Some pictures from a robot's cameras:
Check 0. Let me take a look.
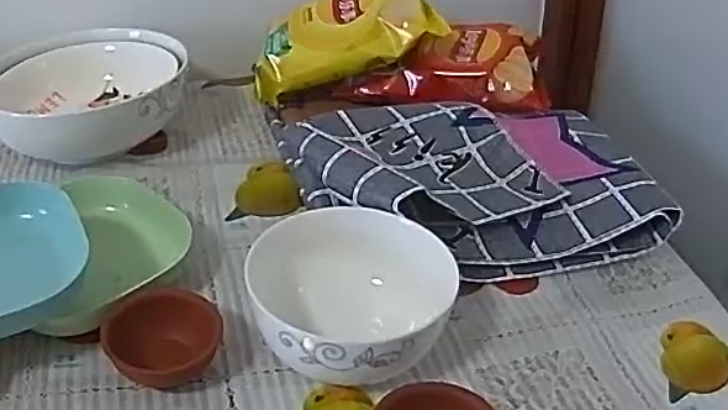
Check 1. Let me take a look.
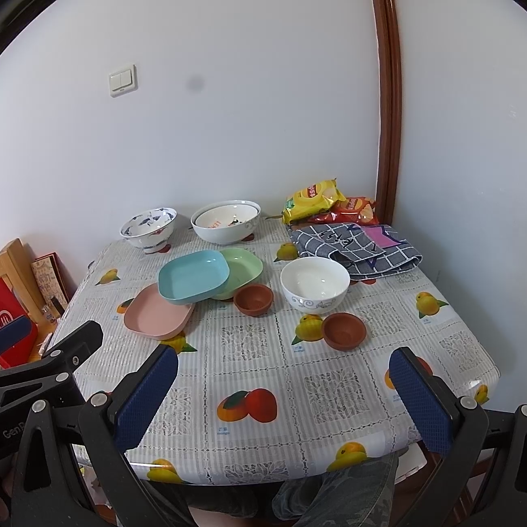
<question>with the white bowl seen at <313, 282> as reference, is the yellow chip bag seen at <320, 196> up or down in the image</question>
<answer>Up.</answer>
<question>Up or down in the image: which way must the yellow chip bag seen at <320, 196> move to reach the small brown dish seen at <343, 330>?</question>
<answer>Down.</answer>
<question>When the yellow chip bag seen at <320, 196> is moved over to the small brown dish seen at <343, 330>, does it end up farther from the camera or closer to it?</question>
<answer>Closer.</answer>
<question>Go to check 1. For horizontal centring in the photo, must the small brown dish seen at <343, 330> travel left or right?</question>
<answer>Left.</answer>
